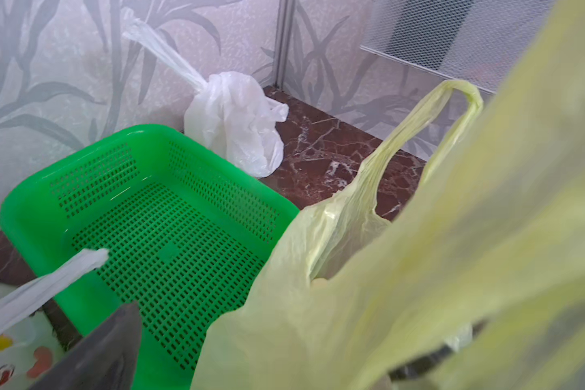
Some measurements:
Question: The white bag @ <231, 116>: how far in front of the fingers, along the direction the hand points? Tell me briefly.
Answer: 39.1 centimetres or so.

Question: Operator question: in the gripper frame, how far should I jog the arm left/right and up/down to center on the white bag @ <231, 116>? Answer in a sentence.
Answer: Move the gripper 5.0 centimetres to the left and 6.0 centimetres down.

